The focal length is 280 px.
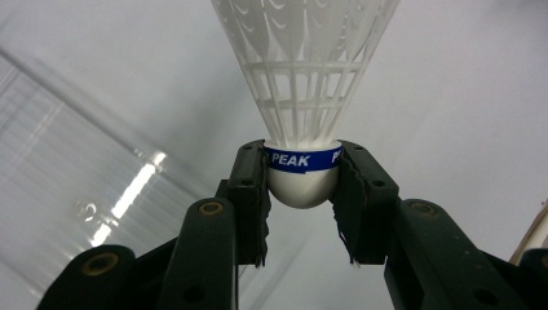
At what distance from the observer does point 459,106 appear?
0.800 feet

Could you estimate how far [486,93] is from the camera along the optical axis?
0.804 feet

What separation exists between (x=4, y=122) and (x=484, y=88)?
411 mm

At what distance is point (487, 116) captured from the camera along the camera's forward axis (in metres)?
0.244

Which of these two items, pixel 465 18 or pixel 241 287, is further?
pixel 465 18

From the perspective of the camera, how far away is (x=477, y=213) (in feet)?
0.778

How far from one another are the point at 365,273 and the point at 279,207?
9.0 cm

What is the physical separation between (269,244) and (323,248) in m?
0.045

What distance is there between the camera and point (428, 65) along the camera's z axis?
0.246 meters

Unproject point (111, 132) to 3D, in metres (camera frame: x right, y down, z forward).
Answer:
(-0.136, -0.019, 0.235)

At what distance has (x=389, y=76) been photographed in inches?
9.62

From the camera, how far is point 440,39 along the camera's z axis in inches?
9.75

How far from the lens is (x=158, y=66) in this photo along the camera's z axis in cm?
23.9

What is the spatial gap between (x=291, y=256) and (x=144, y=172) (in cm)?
14.1

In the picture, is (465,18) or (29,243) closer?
(29,243)

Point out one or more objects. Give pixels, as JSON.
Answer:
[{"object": "white shuttlecock", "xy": [301, 78]}]

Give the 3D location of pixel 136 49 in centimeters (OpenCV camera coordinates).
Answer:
(-11.8, -9.1, 23.9)
